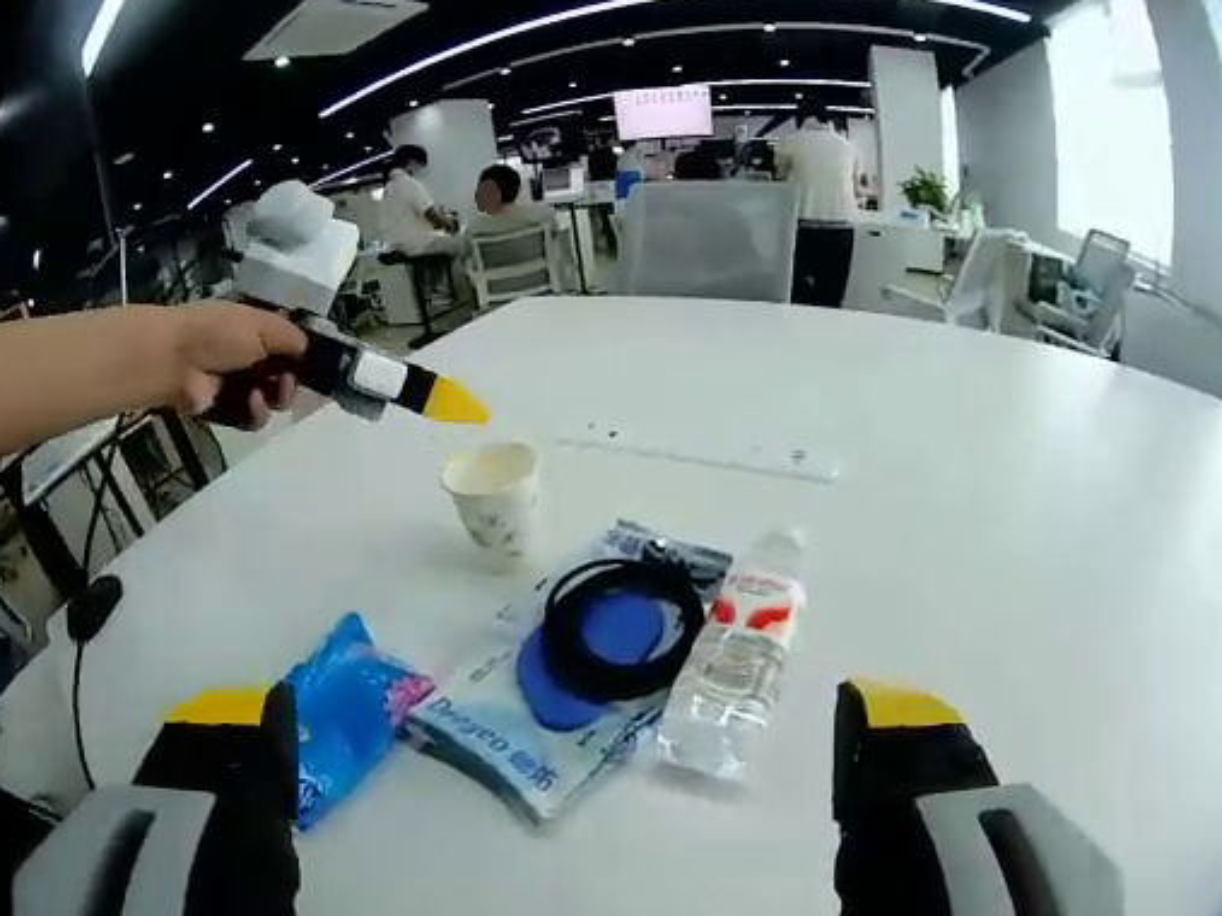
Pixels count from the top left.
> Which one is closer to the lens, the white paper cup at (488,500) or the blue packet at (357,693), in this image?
blue packet
